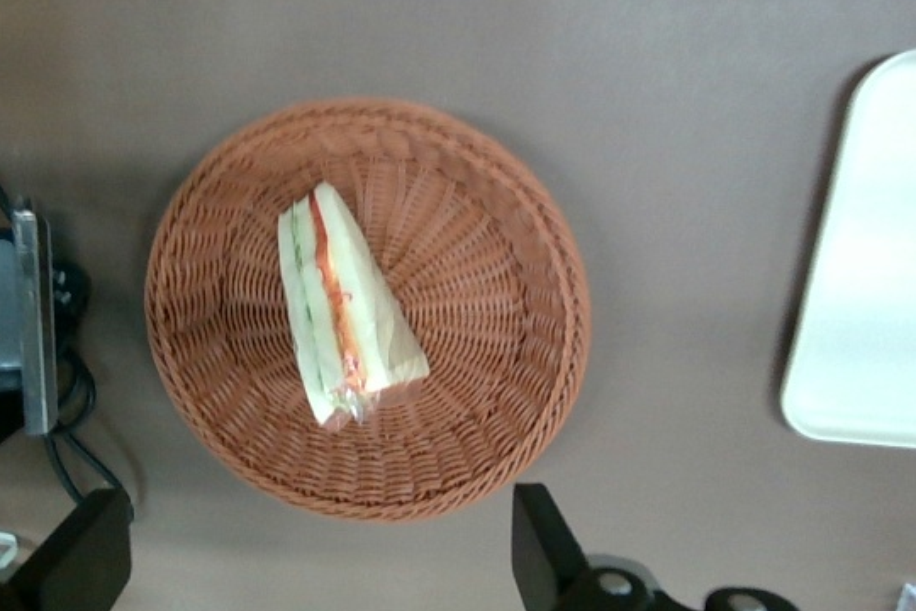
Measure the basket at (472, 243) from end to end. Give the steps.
Real span ≈ 28.9 cm
Endpoints: (146, 309), (589, 309)
Span in pixels = 589 − 146 = 443 px
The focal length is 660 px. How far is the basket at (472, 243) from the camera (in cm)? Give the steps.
Depth = focal length × real span / span in pixels = 660 × 28.9 / 443 = 43.1 cm
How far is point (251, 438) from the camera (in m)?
0.481
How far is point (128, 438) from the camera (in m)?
0.535
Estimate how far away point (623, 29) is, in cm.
41.2
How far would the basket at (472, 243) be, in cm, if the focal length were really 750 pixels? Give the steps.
Depth = focal length × real span / span in pixels = 750 × 28.9 / 443 = 48.9 cm
